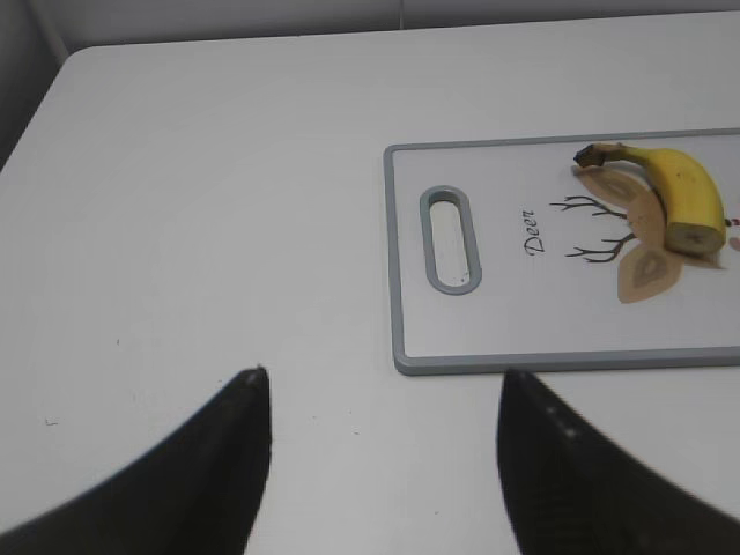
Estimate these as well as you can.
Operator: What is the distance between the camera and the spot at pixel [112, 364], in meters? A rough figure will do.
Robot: 0.39
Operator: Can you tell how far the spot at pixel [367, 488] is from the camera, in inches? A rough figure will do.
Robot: 13
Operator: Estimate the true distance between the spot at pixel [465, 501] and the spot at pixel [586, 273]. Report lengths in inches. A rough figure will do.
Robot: 7
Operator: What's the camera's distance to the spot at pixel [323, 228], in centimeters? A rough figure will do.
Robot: 46
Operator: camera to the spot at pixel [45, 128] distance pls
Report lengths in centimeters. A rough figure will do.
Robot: 56
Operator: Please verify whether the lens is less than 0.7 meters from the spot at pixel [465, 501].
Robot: yes
